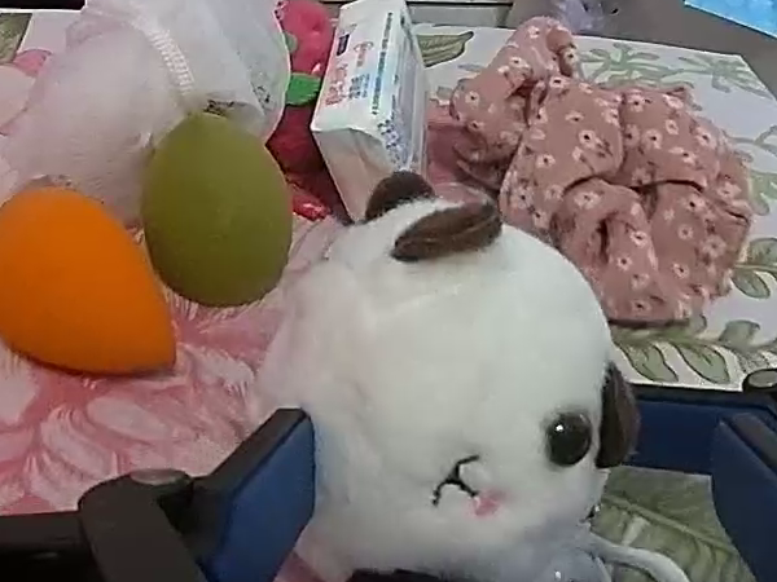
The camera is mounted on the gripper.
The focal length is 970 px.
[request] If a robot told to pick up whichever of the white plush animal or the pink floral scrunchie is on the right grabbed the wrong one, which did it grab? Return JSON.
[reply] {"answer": "the white plush animal"}
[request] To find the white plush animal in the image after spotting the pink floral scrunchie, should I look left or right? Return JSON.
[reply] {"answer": "left"}
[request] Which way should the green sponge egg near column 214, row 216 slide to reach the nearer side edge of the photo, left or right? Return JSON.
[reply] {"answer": "left"}
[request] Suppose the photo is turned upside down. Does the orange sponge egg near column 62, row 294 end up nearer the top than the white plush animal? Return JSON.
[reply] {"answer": "no"}
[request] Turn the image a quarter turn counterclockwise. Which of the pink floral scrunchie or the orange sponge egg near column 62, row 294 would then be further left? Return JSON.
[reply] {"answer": "the pink floral scrunchie"}
